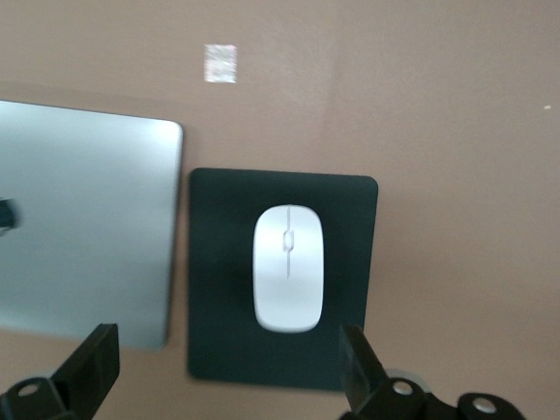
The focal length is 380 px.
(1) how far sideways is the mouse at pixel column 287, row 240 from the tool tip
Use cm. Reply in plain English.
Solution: Centering the tool tip on the mouse at pixel column 287, row 240 calls for a sideways translation of 3.9 centimetres to the right.
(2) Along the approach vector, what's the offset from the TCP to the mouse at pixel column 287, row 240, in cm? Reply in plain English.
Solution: In the pointing direction, the distance still to close between the jaws and the mouse at pixel column 287, row 240 is 15.3 centimetres.
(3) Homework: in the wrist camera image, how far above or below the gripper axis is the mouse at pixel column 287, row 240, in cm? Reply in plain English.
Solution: In the gripper frame, the vertical correction needed to align with the mouse at pixel column 287, row 240 is 0.8 centimetres up.
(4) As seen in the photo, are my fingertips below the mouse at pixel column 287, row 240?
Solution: Yes.
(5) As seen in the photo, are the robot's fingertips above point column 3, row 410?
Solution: Yes.
